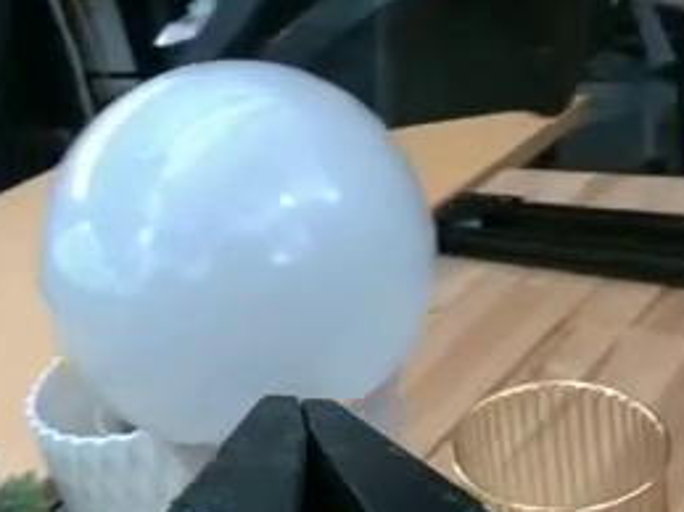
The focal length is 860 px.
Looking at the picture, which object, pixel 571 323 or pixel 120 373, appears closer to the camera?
pixel 120 373

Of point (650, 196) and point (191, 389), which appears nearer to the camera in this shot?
point (191, 389)

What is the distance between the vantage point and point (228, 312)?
0.117 metres

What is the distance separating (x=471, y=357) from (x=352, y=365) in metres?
0.494

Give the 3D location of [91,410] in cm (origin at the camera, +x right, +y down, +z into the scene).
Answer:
(-13.4, 8.2, 43.7)

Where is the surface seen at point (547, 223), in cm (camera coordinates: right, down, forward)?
(16.9, -2.7, 76.1)

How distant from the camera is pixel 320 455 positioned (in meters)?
0.086

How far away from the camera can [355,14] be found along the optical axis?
0.159 meters

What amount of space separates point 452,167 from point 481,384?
47.9 cm

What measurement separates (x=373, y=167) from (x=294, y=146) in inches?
0.50

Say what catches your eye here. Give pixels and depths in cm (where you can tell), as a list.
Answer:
- gold wire cup (563, 479)
- bulb (236, 283): 11.6 cm

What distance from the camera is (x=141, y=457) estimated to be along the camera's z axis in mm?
371

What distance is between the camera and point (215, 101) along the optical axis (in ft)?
0.408

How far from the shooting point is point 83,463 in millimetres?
378

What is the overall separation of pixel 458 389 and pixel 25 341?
1.401 feet

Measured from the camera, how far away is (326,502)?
0.276ft

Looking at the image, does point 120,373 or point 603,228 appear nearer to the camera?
point 120,373

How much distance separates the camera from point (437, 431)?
1.762 ft
